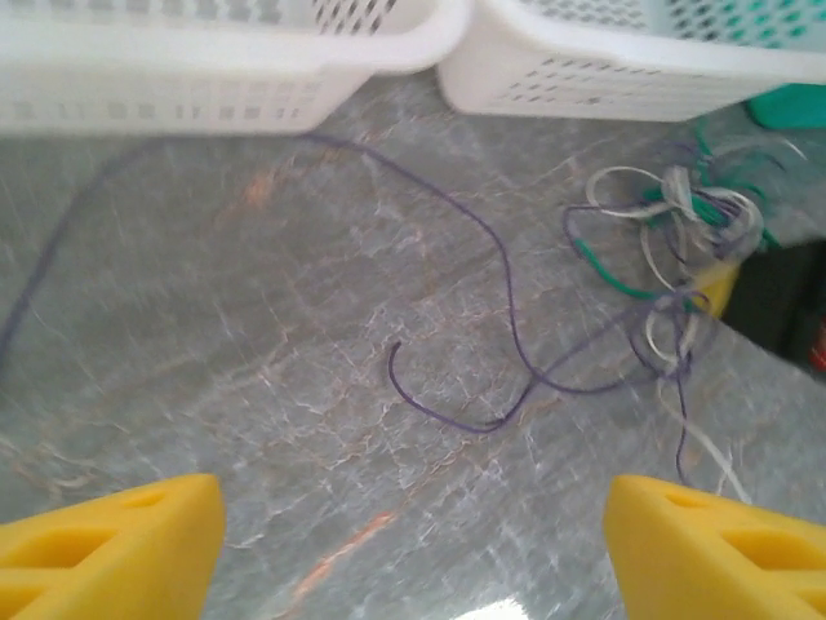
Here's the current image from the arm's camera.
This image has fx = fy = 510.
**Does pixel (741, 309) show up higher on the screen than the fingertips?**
Yes

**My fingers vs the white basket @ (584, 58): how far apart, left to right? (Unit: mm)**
Right by 68 mm

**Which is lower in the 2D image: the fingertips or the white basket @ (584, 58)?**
The fingertips

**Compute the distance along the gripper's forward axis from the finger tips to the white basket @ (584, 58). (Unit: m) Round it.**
0.16 m

